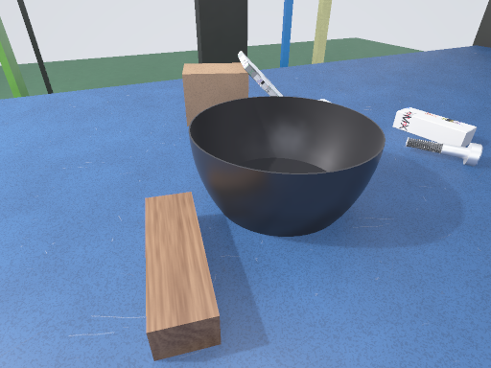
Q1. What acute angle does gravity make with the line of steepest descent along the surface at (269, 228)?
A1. About 25°

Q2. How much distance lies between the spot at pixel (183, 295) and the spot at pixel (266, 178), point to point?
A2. About 7.9 centimetres

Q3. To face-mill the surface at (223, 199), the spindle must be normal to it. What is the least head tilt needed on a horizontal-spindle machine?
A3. About 17°

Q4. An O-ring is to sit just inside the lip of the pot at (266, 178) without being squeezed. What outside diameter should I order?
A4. About 14.5 centimetres

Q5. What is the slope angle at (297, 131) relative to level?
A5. About 74°

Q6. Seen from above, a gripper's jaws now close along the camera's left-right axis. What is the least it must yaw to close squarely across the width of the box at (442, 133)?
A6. About 37°

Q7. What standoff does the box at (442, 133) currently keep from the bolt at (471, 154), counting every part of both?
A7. About 2.1 centimetres

